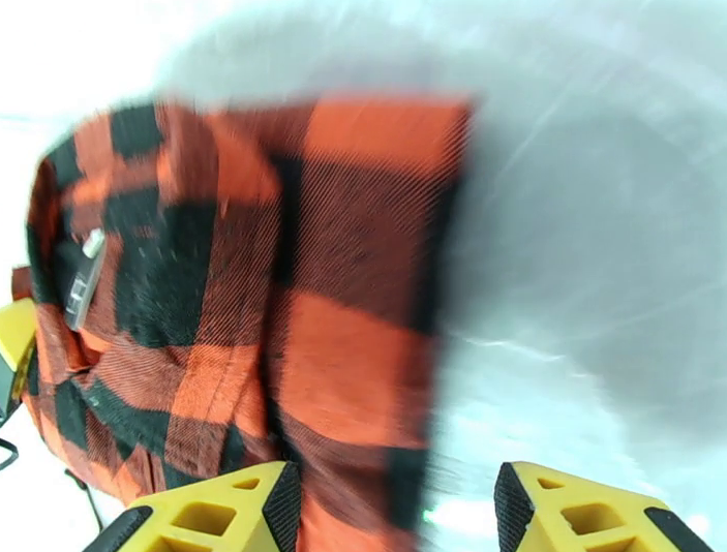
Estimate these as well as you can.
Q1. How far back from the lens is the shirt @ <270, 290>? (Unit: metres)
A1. 0.136 m

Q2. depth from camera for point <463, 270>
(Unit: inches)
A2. 5.0 in

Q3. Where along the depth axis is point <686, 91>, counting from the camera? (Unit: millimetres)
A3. 84 mm

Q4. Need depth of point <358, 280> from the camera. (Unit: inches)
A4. 4.9 in

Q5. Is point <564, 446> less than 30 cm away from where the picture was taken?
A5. yes

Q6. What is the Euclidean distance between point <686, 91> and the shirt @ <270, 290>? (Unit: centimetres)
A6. 13.8 cm

